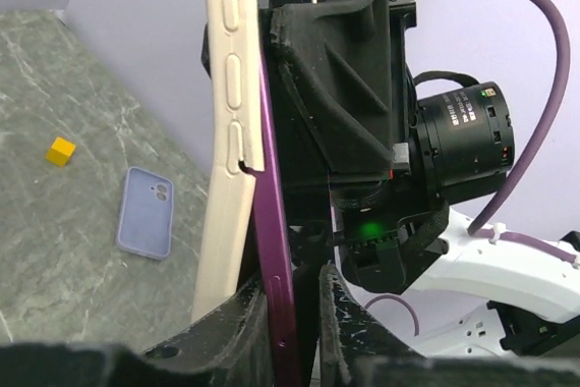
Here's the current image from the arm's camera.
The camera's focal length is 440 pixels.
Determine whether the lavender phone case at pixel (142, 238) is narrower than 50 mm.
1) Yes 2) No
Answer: 2)
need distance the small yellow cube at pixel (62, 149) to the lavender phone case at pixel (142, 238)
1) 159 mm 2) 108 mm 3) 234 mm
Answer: 1)
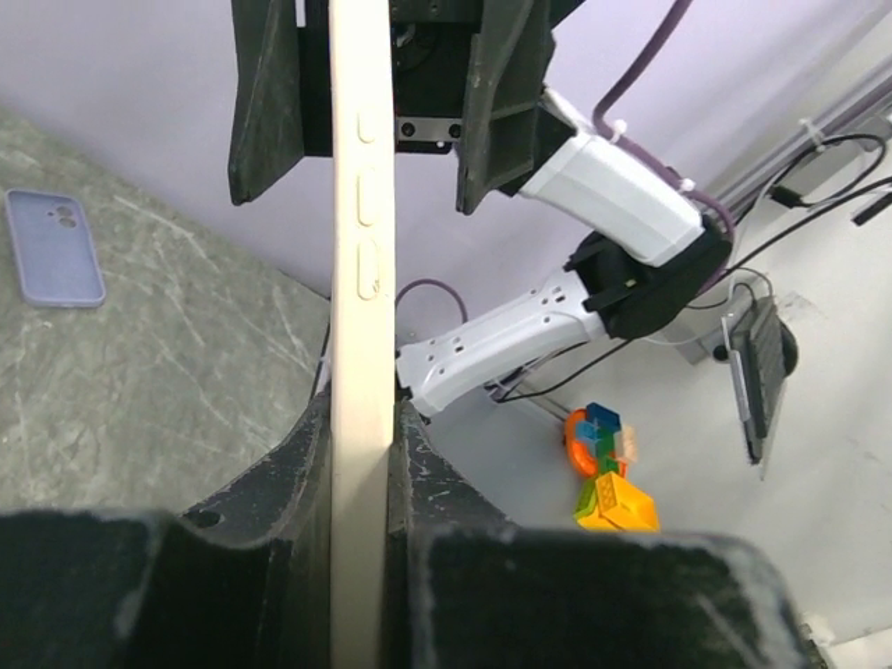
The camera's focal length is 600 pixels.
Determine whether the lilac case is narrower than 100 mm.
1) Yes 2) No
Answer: 1)
